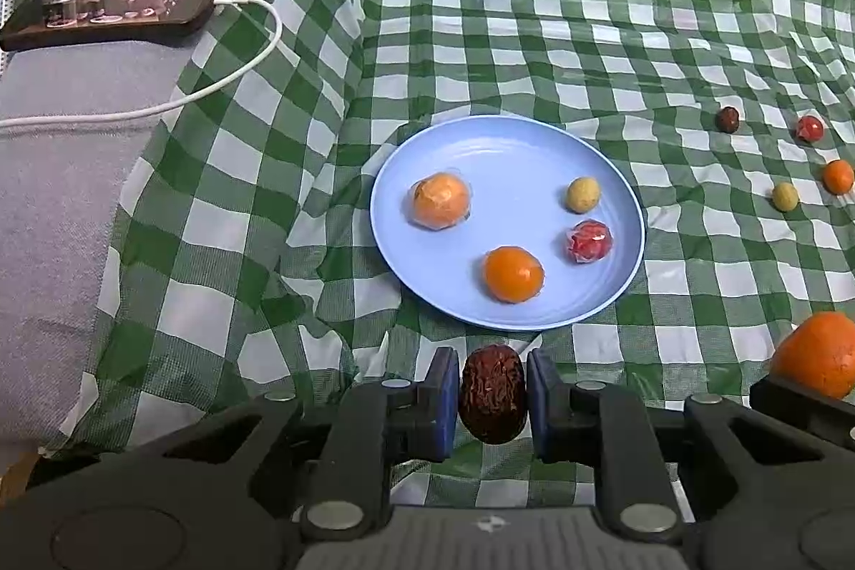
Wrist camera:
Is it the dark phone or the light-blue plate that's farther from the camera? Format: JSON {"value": "light-blue plate"}
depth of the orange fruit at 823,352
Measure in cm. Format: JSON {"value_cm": 14.9}
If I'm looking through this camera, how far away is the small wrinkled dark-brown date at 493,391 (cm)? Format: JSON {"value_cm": 12.7}
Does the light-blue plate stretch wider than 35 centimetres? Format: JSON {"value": false}
